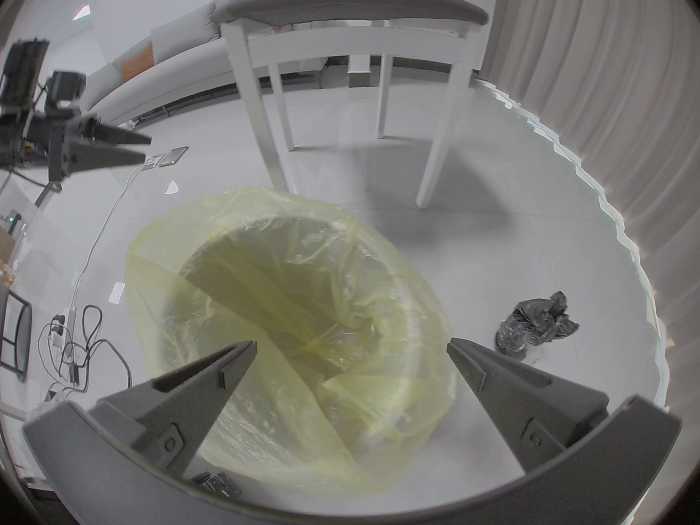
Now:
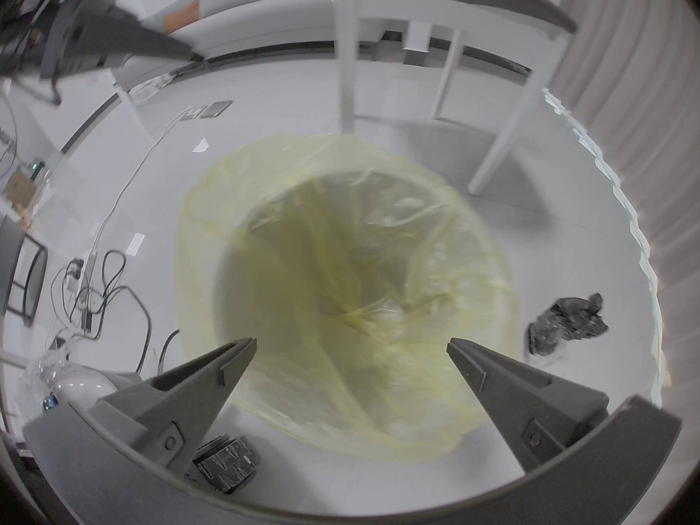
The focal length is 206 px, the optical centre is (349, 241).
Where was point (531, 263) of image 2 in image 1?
[491, 262]
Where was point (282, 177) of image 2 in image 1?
[200, 233]
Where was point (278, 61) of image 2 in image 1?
[231, 100]
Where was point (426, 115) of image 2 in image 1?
[370, 136]
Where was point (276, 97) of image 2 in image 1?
[228, 139]
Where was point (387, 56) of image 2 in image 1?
[334, 82]
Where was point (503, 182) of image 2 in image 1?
[452, 188]
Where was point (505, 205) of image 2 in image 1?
[455, 210]
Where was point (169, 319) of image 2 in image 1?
[145, 368]
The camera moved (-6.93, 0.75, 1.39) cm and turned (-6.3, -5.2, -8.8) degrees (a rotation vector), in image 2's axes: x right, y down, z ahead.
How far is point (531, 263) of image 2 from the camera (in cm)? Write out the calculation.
Match in image 1: (491, 262)
Lens distortion: too large to triangulate
Depth ≈ 39.4 cm
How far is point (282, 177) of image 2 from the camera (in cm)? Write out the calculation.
Match in image 1: (200, 233)
Lens distortion: too large to triangulate
Depth ≈ 17.7 cm
